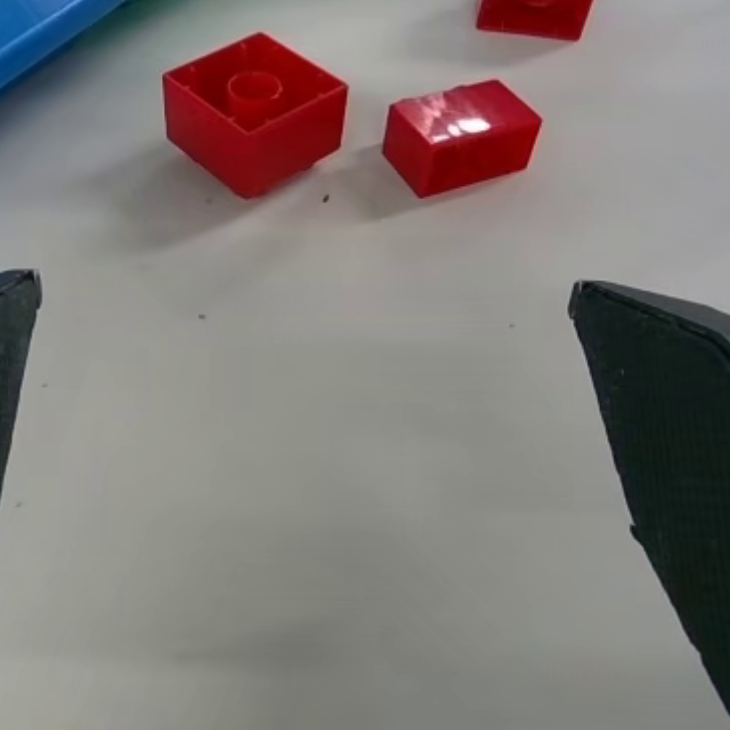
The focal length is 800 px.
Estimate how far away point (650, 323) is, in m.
0.086
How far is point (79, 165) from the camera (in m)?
0.204
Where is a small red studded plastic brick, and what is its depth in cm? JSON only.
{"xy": [255, 111], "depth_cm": 18.7}
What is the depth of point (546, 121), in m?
0.217
